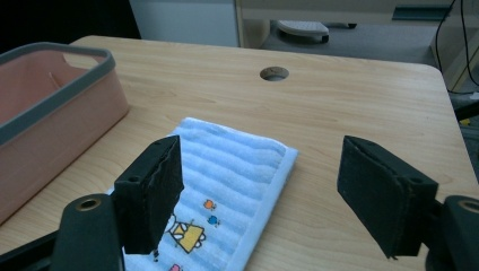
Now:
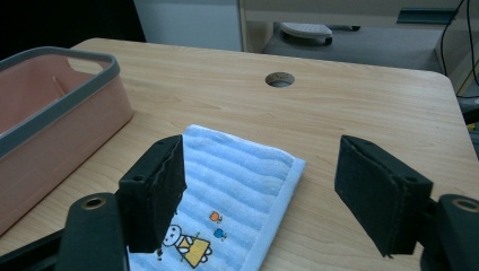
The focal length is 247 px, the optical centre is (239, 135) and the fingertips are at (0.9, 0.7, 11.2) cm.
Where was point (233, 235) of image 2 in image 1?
[226, 221]
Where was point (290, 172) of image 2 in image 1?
[283, 161]
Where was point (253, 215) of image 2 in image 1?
[246, 202]
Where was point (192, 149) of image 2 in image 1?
[187, 141]
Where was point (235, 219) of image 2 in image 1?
[229, 206]
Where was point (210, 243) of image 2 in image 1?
[204, 229]
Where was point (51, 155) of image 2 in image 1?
[47, 147]
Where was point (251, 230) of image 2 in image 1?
[244, 217]
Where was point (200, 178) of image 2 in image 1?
[194, 168]
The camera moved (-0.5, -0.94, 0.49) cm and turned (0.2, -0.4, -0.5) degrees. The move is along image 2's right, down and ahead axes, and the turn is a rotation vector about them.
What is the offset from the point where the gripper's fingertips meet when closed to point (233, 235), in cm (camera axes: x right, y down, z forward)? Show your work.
In image 1: (226, 221)
Lens distortion: small
With the camera's turn undone = (226, 221) rotated by (-0.2, 0.4, 0.5) degrees = (227, 222)
Parallax in y = 222 - 235 = -13 px
Pixels from centre = 222 - 135 = 87 px
Depth = (focal length * move down - pixels from centre * move ahead) / parallax = (247 * (-0.94) - 87 * 0.49) / (-13) = (-232.18 - 42.63) / (-13) = -274.81 / (-13) = 21.1 cm
Right of the camera = (x - centre x) * depth / focal length = (233 - 239) * 21.1 / 247 = -0.5 cm
Down from the camera = (y - centre y) * depth / focal length = (235 - 135) * 21.1 / 247 = 8.5 cm
Offset = (right, down, depth) - fingertips = (-0.5, 8.5, 21.1) - (0.9, 0.7, 11.2) = (-1.4, 7.8, 9.9) cm
Between the fingers? no
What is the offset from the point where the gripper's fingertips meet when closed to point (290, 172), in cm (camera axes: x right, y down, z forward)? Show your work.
In image 1: (283, 161)
Lens distortion: small
With the camera's turn undone = (283, 161) rotated by (-0.2, 0.4, 0.5) degrees = (285, 162)
Parallax in y = 162 - 172 = -10 px
Pixels from centre = 162 - 135 = 27 px
Depth = (focal length * move down - pixels from centre * move ahead) / parallax = (247 * (-0.94) - 27 * 0.49) / (-10) = (-232.18 - 13.23) / (-10) = -245.41 / (-10) = 24.5 cm
Right of the camera = (x - centre x) * depth / focal length = (290 - 239) * 24.5 / 247 = 5.1 cm
Down from the camera = (y - centre y) * depth / focal length = (172 - 135) * 24.5 / 247 = 3.7 cm
Offset = (right, down, depth) - fingertips = (5.1, 3.7, 24.5) - (0.9, 0.7, 11.2) = (4.2, 3.0, 13.3) cm
Between the fingers? no
